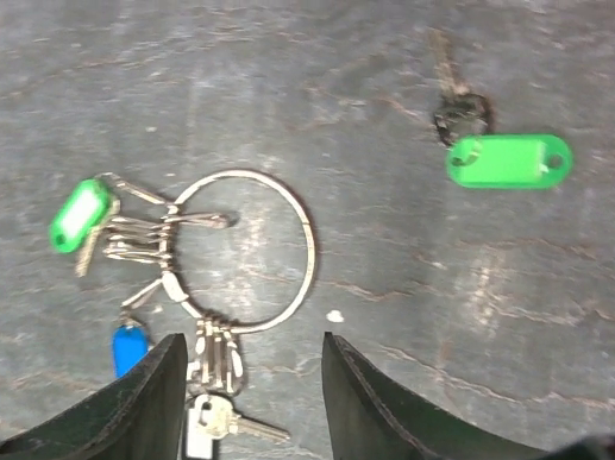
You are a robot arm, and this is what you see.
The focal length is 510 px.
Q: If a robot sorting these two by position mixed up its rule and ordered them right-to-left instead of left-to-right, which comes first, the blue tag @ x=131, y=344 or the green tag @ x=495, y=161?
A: the green tag
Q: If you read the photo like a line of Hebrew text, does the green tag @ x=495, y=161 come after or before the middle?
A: before
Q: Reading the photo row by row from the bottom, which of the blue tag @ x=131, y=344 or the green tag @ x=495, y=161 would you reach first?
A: the blue tag
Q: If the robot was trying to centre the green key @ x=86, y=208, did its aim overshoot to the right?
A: yes
